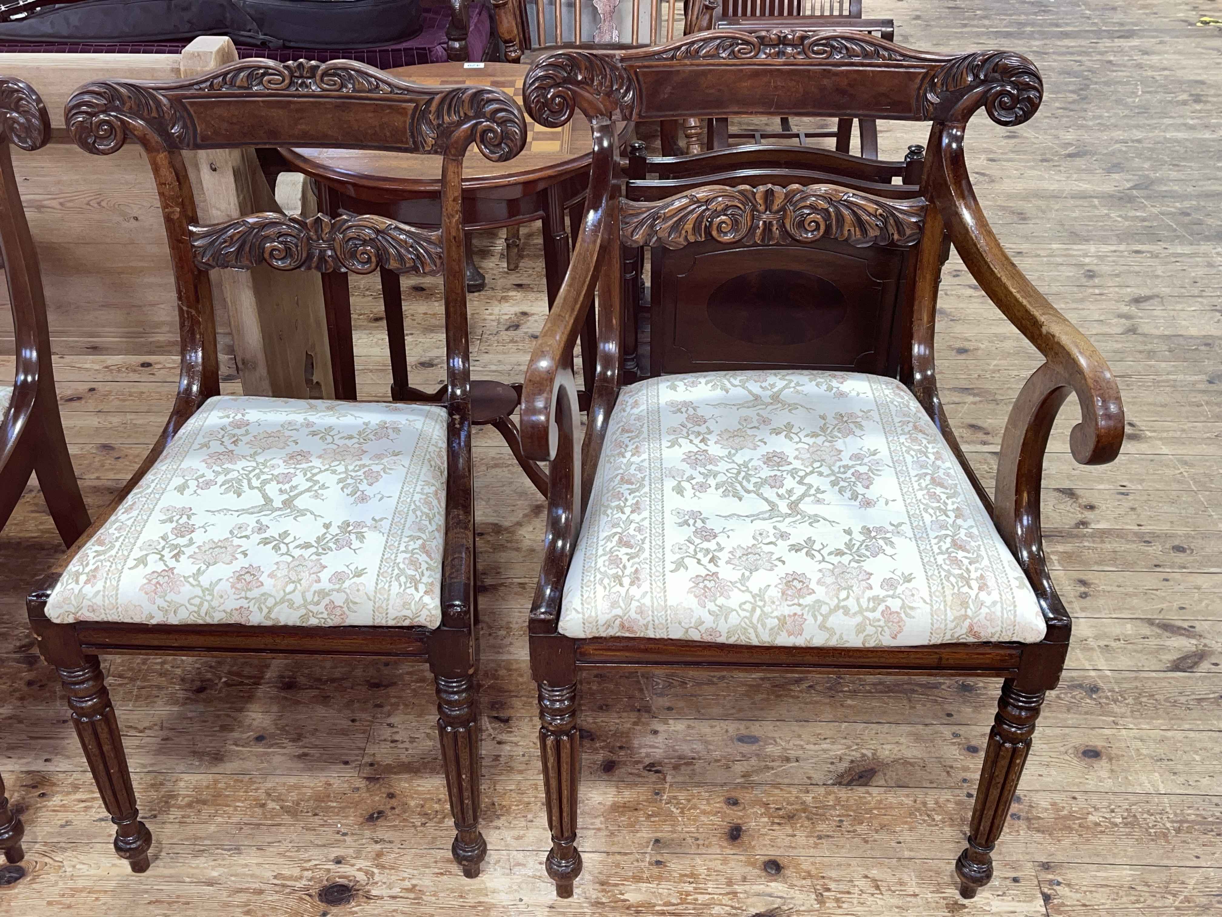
**The length of the scrolled chair arm at 1039,388 is what?
[a] 0.16 m [b] 0.50 m [c] 0.09 m [d] 0.28 m**
[b] 0.50 m

**What depth does the camera see the scrolled chair arm at 1039,388 at?
[a] 1.55 m [b] 3.20 m**
[a] 1.55 m

